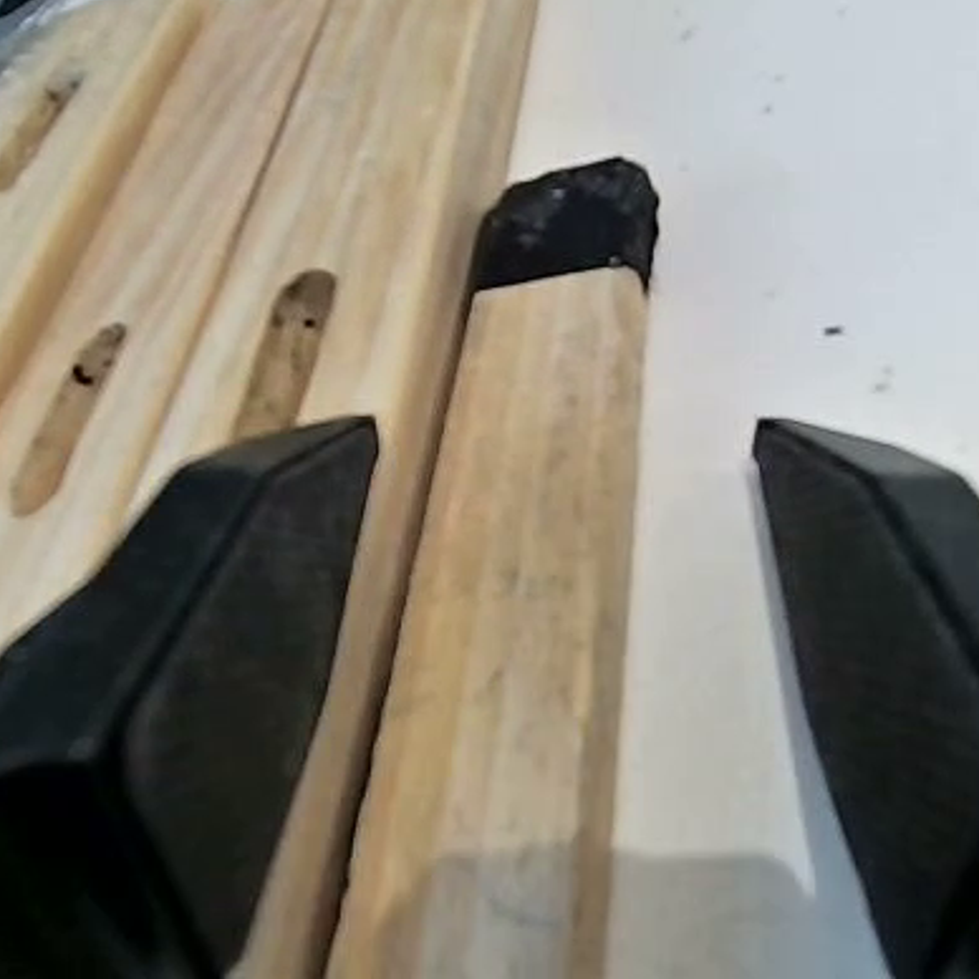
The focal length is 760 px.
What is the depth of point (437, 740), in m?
0.084
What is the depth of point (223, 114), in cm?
15.5
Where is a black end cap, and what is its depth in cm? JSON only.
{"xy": [568, 228], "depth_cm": 12.3}
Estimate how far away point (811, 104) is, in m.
0.132
